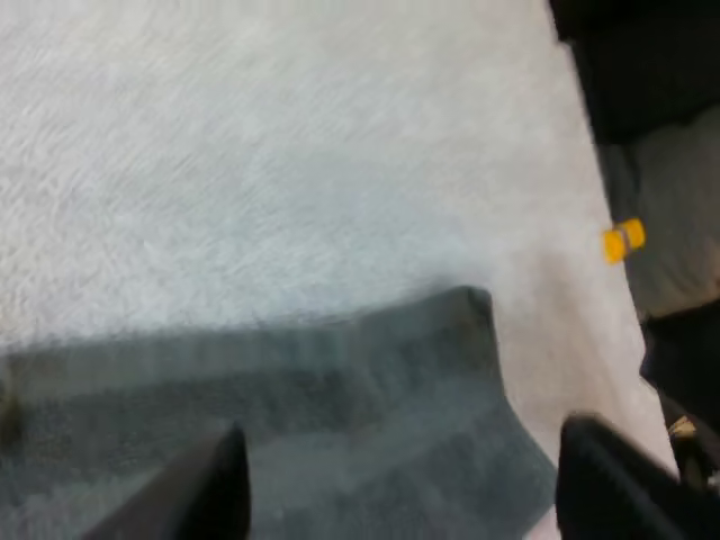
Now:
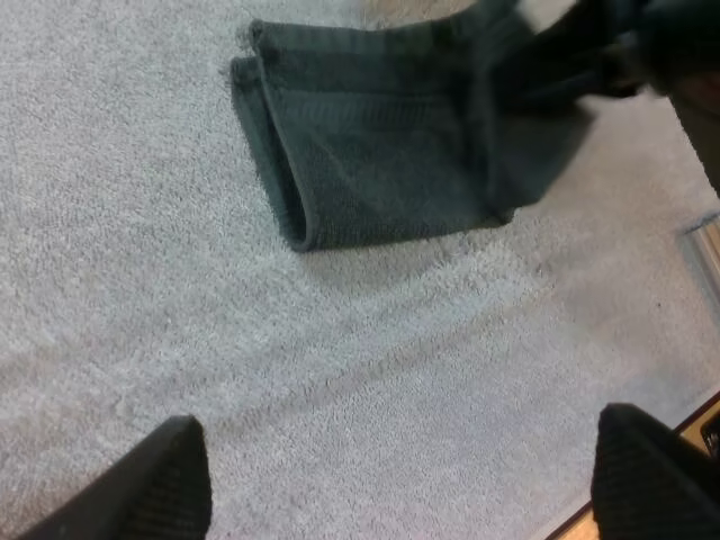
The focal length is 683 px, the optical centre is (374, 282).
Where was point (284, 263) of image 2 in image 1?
out of view
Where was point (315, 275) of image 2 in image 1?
out of view
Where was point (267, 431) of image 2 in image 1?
out of view
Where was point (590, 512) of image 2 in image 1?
out of view
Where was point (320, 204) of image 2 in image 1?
out of view
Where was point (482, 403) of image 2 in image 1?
out of view
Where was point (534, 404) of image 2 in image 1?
out of view
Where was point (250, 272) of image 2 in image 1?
out of view
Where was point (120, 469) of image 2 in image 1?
on the gripper
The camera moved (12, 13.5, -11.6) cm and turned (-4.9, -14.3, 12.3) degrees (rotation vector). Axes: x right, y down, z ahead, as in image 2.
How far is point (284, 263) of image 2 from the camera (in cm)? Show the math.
In image 1: out of view, so can't triangulate
Estimated depth: about 37.1 cm
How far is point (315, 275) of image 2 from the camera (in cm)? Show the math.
In image 1: out of view, so can't triangulate
Estimated depth: about 37.9 cm
